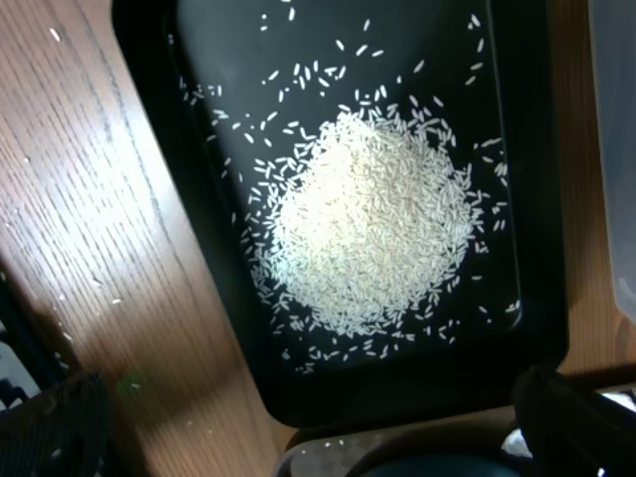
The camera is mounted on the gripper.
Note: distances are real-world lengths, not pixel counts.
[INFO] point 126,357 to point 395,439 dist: 212 mm
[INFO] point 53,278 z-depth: 283 mm
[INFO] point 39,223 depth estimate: 267 mm
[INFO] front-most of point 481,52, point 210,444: point 481,52
